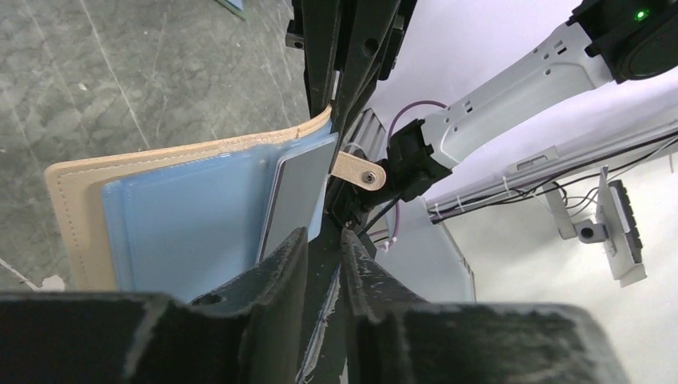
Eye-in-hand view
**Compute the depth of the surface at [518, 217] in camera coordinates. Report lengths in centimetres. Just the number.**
102.5

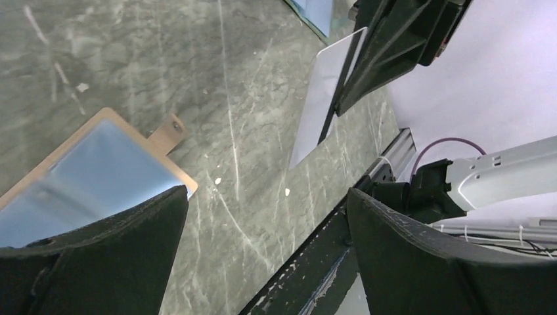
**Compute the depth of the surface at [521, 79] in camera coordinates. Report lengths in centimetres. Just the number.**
55.0

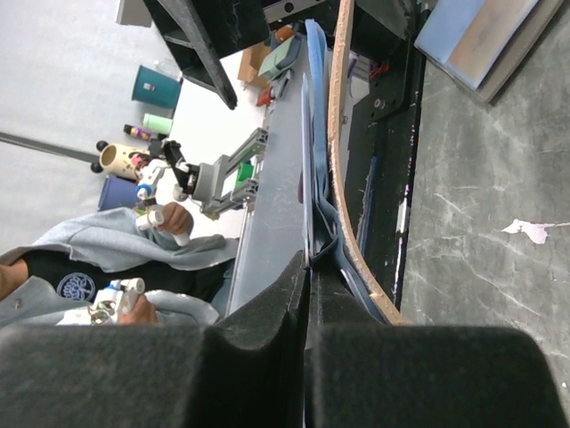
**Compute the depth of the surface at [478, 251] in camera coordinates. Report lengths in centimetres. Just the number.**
27.2

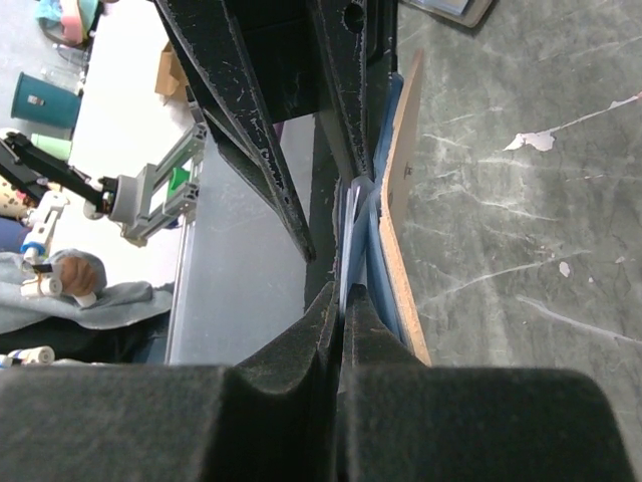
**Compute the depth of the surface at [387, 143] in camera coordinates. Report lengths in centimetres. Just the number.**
15.7

